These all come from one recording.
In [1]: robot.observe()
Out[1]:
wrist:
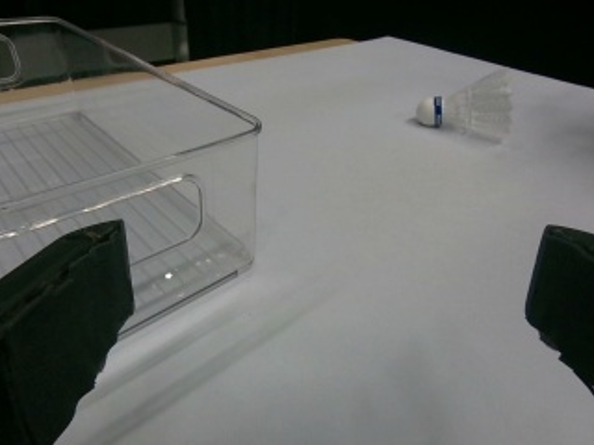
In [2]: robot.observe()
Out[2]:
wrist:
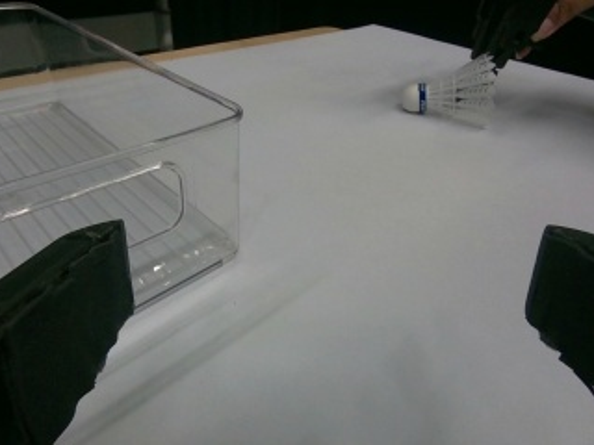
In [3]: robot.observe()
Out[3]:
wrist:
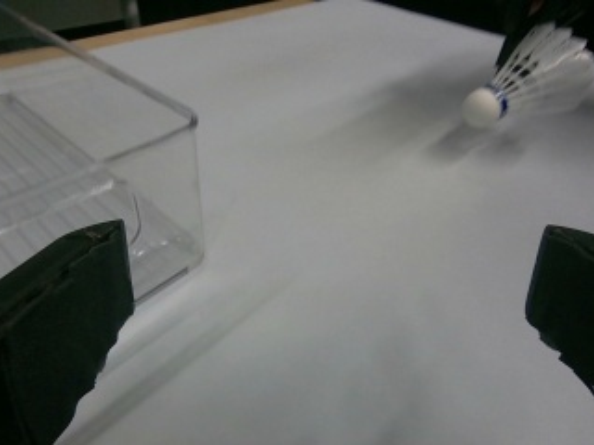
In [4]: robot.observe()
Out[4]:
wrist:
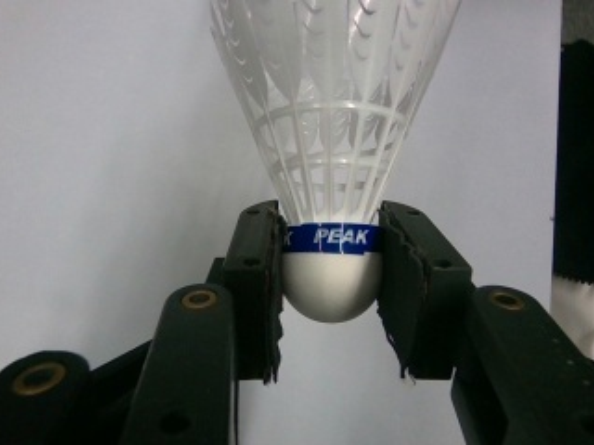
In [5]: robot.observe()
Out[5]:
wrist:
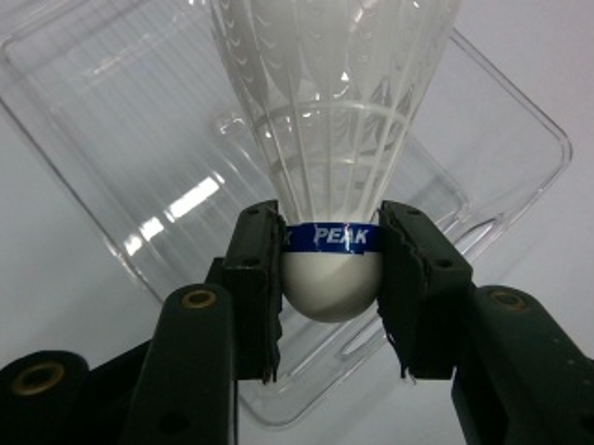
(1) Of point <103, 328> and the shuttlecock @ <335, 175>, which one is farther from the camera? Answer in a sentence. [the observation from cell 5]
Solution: Point <103, 328> is more distant.
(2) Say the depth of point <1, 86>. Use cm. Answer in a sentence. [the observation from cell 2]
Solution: I'd estimate 32.1 centimetres.
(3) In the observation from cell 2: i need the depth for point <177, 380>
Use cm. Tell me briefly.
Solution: 15.5 centimetres.
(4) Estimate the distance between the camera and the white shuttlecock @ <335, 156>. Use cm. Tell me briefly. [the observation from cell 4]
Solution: Approximately 8.4 centimetres.
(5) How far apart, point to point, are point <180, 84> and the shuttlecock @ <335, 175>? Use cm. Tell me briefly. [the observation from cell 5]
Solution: ~17.9 centimetres
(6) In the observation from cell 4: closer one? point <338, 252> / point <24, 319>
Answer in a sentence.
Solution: I'd say point <338, 252>.
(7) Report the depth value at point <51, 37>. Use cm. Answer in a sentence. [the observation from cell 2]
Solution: The camera is 29.2 centimetres from point <51, 37>.
